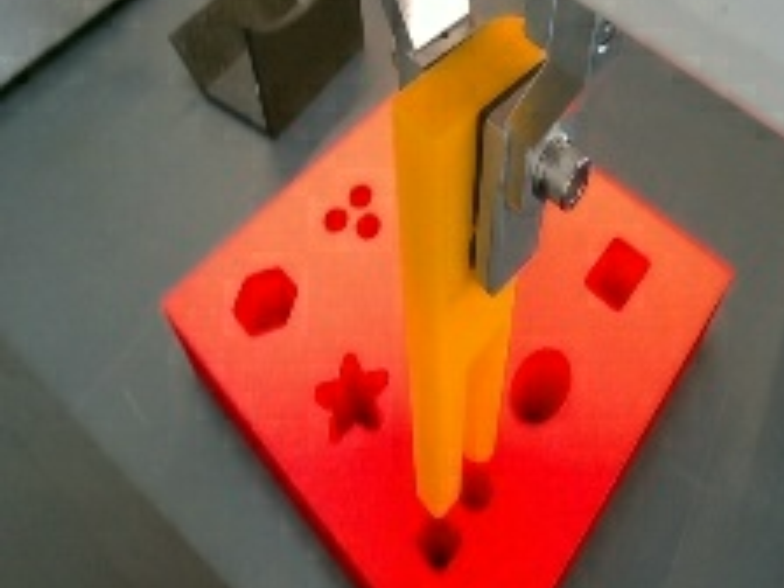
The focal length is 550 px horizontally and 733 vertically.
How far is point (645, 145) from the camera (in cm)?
42.8
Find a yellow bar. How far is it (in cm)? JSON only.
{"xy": [456, 334], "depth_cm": 15.7}
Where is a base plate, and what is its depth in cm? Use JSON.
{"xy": [295, 323], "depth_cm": 29.4}
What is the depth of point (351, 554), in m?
0.240
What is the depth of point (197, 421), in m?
0.325
